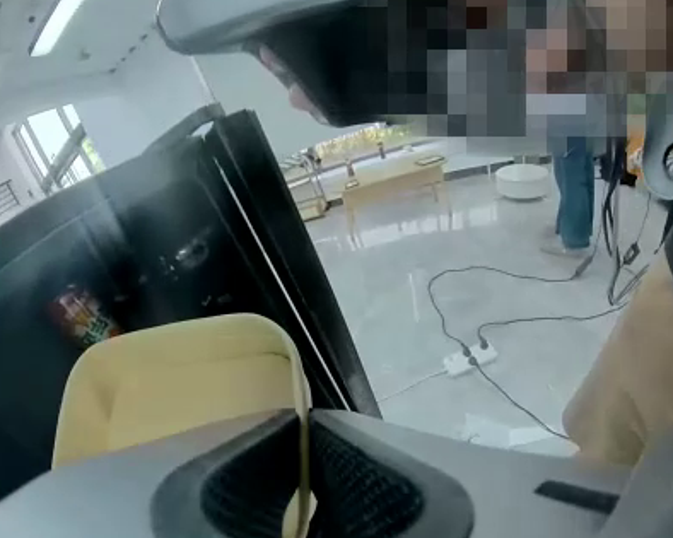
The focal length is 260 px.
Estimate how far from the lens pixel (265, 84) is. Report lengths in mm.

Approximately 2825 millimeters.

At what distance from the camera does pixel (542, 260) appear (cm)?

159.1 centimeters or so.

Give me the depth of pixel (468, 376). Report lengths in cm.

Estimated at 110.5 centimeters.

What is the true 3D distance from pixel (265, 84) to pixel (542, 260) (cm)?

The distance is about 343.6 centimeters.

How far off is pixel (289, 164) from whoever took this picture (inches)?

Close to 125.4 inches.

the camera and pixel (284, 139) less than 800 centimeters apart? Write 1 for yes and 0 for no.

1

